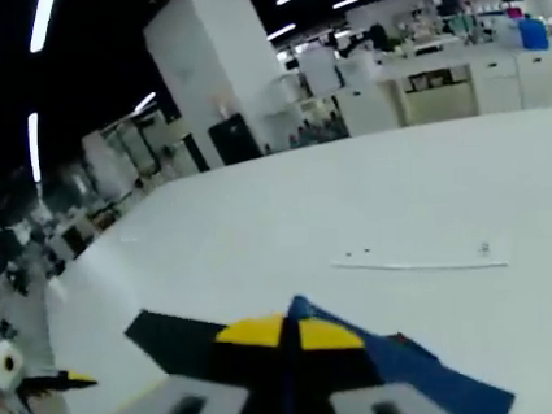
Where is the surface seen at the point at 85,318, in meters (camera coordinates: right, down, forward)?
(-0.622, 0.376, 0.675)

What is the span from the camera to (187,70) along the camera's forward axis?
2.65m

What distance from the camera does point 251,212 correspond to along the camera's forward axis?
784 mm

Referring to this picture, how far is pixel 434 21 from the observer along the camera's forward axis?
3.94m

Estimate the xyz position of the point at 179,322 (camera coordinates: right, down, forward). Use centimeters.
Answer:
(-19.3, 23.5, 49.0)

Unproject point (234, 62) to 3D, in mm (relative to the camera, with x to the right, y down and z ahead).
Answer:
(-441, -1477, 2503)

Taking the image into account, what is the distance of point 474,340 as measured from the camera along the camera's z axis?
0.728 ft

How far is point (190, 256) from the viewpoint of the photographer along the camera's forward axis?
0.71 meters

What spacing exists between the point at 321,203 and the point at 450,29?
5632 mm

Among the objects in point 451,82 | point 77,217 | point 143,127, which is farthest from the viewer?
point 143,127

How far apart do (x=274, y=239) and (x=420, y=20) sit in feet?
20.11

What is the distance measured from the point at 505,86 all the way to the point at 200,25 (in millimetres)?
2823

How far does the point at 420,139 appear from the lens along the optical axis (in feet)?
2.26

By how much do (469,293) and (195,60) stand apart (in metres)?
3.02

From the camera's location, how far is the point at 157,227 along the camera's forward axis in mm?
1062

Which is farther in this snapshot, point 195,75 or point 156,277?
point 195,75

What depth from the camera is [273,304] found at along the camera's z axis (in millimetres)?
431

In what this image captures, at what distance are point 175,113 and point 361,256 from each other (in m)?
3.31

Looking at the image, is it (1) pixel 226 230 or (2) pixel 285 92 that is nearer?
(1) pixel 226 230

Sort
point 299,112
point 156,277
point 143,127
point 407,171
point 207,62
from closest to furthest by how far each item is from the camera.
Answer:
point 407,171 < point 156,277 < point 207,62 < point 299,112 < point 143,127

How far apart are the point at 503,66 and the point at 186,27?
9.773 feet

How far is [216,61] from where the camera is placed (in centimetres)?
240.5

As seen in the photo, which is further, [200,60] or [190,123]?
[190,123]
